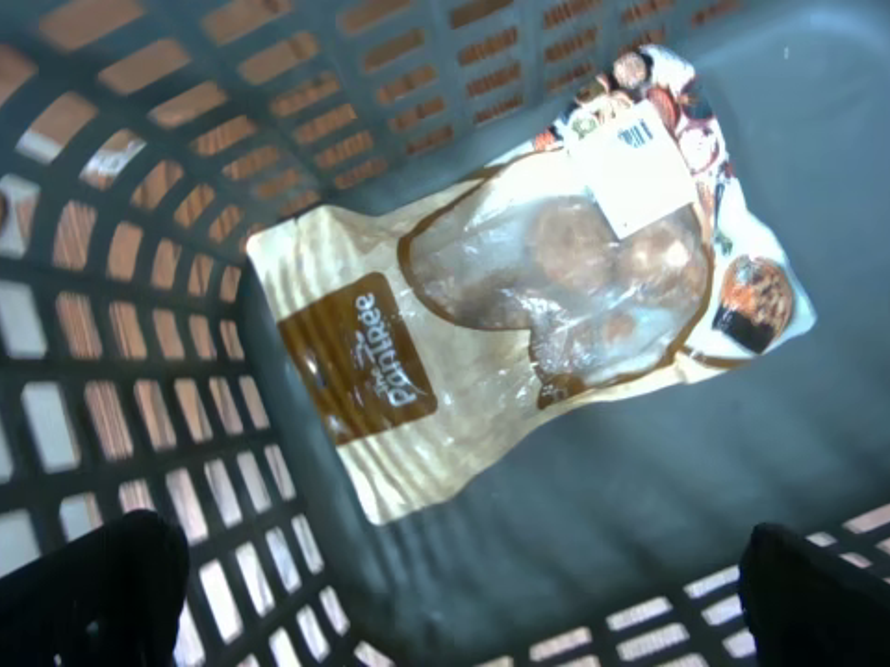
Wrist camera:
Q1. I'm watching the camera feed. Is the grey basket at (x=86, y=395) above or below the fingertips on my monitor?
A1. Above.

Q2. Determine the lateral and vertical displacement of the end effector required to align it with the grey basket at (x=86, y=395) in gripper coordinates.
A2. 0.118 meters to the left, 0.030 meters down.

